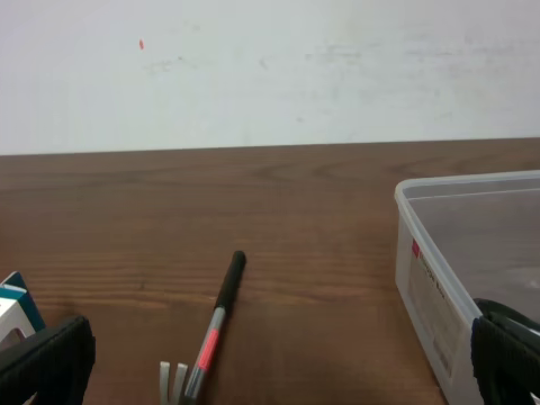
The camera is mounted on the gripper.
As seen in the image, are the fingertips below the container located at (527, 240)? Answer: yes
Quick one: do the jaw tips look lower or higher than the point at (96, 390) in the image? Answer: higher
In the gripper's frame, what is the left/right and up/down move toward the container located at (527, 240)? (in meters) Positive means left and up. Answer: -0.233, -0.119
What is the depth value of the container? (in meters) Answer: 0.359
